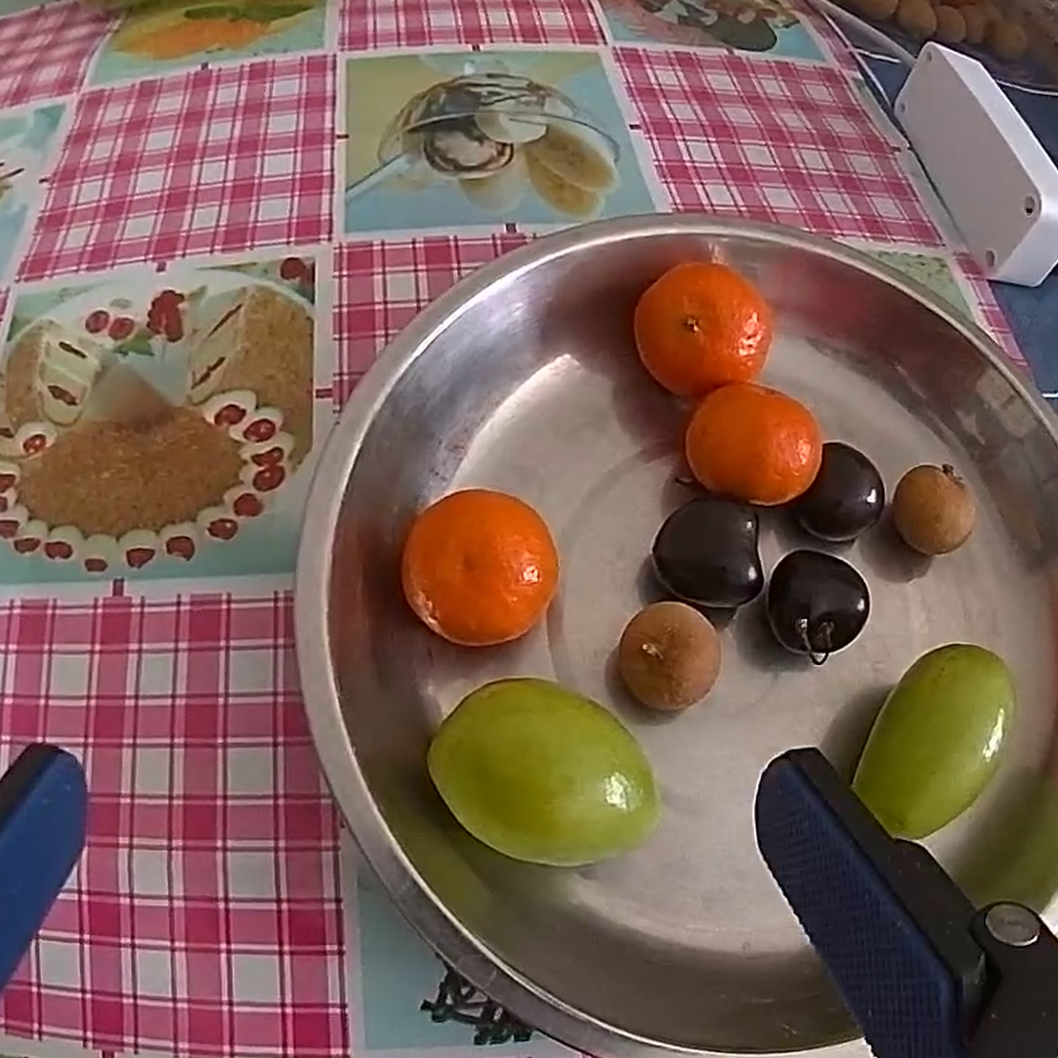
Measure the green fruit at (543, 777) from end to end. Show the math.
Physical span ≈ 3.9 cm
Edge pixels: (481, 840), (610, 712)
Span in pixels = √((610 − 481)² + (840 − 712)²) = 182 px
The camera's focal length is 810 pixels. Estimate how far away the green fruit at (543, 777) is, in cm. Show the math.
Depth = focal length × physical span / span in pixels = 810 × 3.9 / 182 = 17.4 cm
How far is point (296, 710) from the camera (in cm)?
19.9
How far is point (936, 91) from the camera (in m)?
0.27
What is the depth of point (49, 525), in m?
0.22
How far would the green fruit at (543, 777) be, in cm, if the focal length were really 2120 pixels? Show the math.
Depth = focal length × physical span / span in pixels = 2120 × 3.9 / 182 = 45.4 cm
